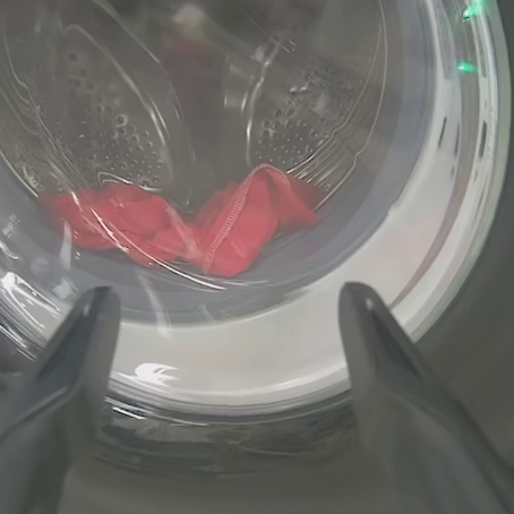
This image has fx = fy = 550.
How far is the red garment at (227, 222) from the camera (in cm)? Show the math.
Actual span ≈ 18.6 cm
Edges: (73, 241), (312, 212)
Apparent span = √((312 - 73)² + (241 - 212)²) = 241 px
Distance from the camera = focal length · actual span / apparent span = 550 · 18.6 / 241 = 42.4 cm
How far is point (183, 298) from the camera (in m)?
0.407
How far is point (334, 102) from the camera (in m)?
0.371
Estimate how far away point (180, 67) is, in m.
0.382
